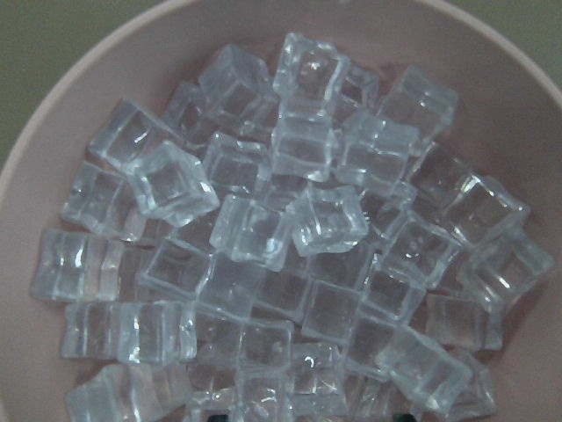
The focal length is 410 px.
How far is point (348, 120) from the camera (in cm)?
15.2
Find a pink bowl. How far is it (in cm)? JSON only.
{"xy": [506, 131], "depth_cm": 14.4}
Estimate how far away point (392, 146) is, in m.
0.15
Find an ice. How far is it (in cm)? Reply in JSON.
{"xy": [330, 224], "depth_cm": 15.5}
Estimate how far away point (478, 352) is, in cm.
16.7
